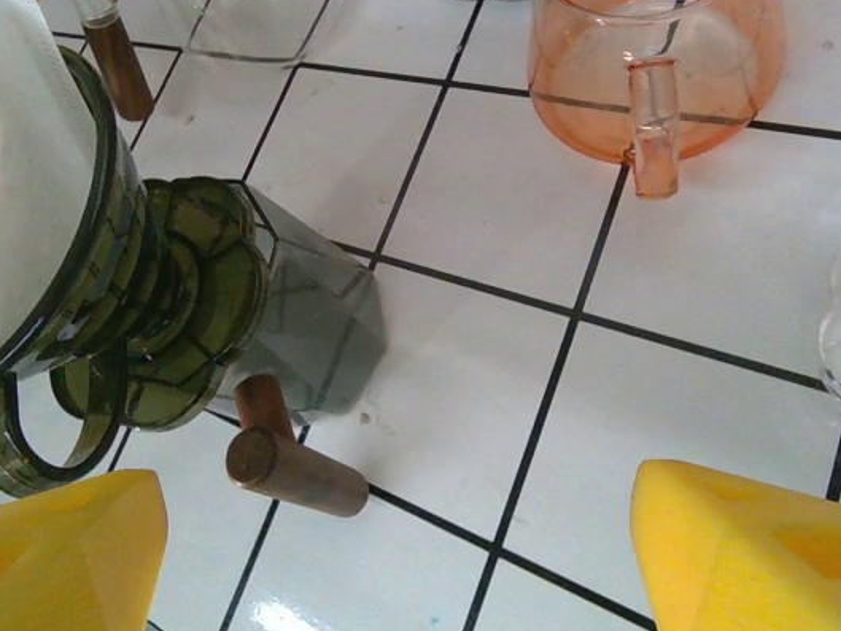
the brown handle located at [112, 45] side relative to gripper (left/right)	left
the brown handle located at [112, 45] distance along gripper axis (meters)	0.28
